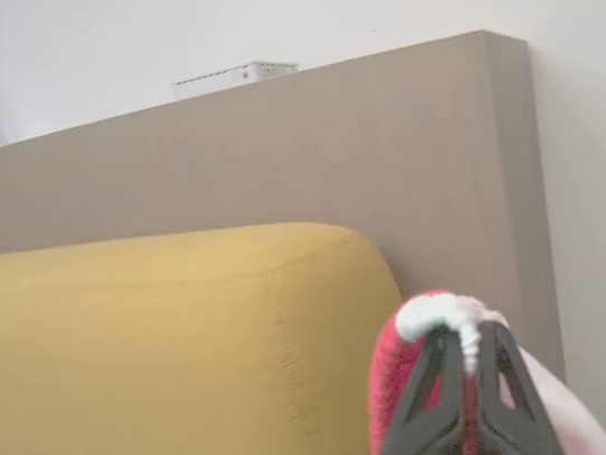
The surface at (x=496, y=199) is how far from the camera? 29.5in.
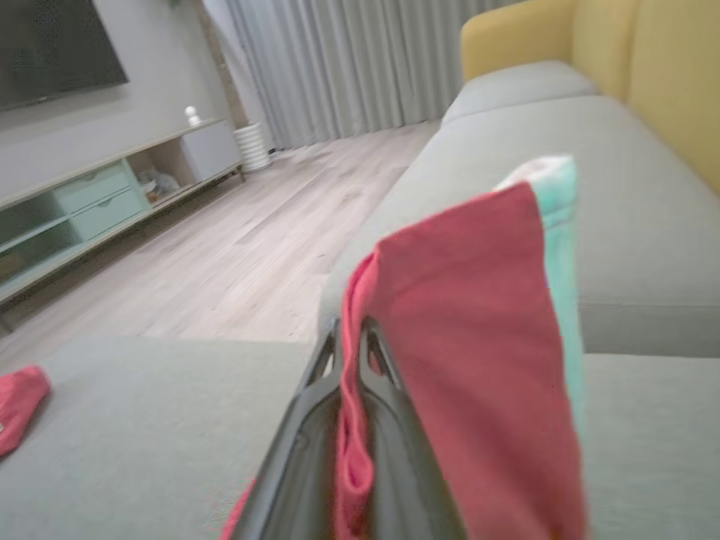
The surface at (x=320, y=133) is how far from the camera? 146.7in.
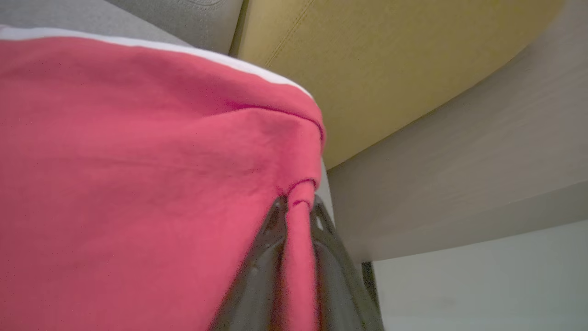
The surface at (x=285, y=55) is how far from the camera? 12.3in.
